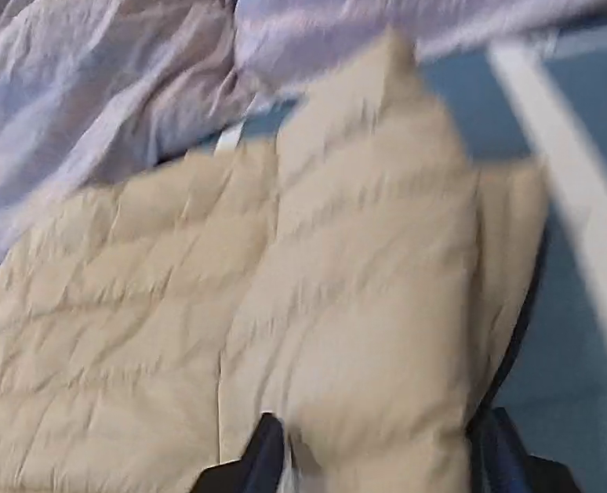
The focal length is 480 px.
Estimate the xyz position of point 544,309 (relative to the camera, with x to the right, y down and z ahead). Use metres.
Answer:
(0.097, 0.024, 0.177)

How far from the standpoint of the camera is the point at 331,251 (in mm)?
158

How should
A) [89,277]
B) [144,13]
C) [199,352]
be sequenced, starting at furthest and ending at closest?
[144,13] > [89,277] > [199,352]

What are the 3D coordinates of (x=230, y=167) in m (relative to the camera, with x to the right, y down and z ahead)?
(-0.039, -0.042, 0.256)

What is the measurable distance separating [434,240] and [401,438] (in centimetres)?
6.0

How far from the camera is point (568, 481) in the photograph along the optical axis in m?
0.073

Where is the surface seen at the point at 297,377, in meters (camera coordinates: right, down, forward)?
(-0.002, 0.037, 0.135)

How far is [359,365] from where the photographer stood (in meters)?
0.123

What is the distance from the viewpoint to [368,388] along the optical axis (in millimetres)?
117

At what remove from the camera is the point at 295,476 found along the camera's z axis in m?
0.120

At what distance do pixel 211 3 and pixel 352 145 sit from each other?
363 millimetres

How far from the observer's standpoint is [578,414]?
5.59 inches

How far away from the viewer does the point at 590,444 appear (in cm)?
13.3

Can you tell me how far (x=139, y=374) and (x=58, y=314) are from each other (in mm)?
83

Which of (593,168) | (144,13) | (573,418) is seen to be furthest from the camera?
(144,13)

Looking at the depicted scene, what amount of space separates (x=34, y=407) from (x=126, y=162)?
14.08 inches

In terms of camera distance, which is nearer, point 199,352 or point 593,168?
point 199,352

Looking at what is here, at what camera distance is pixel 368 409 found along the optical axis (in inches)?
4.47

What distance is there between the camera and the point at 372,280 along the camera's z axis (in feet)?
0.455

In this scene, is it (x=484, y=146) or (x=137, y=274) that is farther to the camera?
(x=484, y=146)

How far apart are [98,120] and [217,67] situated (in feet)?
0.491

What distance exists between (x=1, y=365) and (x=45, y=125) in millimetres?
368
